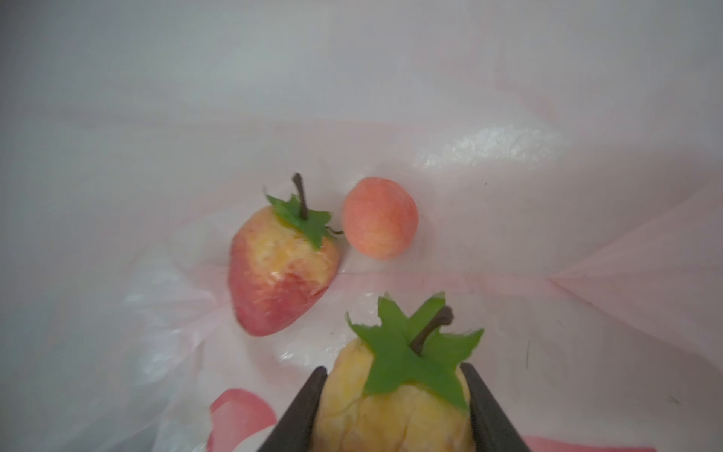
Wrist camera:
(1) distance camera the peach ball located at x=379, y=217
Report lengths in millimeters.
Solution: 120 millimeters.
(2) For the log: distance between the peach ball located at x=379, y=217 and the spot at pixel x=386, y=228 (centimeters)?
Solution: 0.6 centimeters.
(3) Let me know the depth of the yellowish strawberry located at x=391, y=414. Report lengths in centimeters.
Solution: 6.7 centimeters.
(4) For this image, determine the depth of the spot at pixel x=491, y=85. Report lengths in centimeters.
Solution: 14.7 centimeters.
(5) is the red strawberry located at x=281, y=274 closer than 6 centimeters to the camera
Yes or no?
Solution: No.
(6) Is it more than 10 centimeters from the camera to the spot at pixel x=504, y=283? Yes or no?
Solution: Yes.
